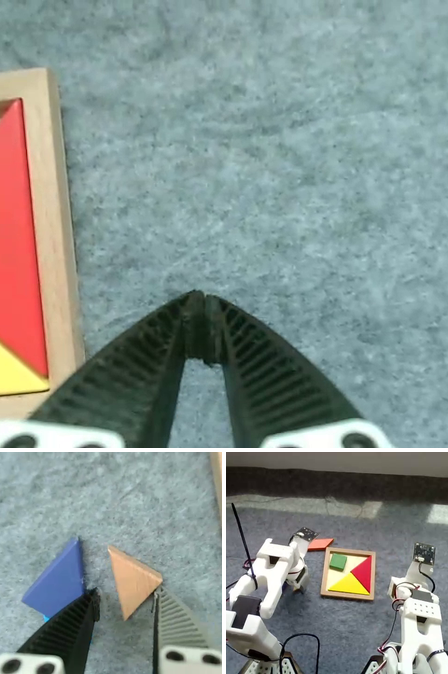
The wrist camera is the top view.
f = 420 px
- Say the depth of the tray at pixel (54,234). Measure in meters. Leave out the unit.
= 0.145
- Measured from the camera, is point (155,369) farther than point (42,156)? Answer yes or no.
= no
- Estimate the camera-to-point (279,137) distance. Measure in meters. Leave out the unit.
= 0.152
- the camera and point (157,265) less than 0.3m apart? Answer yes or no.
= yes
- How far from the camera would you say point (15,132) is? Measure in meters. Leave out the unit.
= 0.148
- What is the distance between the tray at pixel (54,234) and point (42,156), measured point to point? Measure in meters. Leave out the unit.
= 0.028
